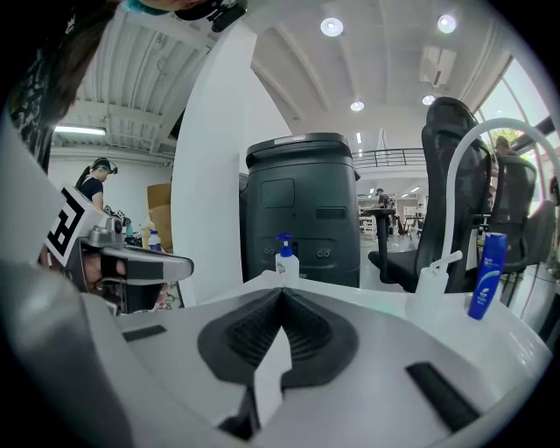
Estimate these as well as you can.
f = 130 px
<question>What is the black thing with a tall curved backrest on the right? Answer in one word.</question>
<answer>Chair</answer>
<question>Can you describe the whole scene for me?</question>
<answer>A gripper is held over a white surface with a few plastic bottles on it, seen through a wide fisheye lens. Behind it are a large dark bin, black office chairs and a bright indoor workspace with ceiling lights. A few people can be seen in the background.</answer>
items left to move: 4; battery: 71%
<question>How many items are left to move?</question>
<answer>4 items</answer>
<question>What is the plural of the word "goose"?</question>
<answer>Geese</answer>
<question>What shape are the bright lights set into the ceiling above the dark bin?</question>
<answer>They are round.</answer>
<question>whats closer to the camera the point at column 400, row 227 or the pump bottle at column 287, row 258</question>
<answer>the pump bottle at column 287, row 258</answer>
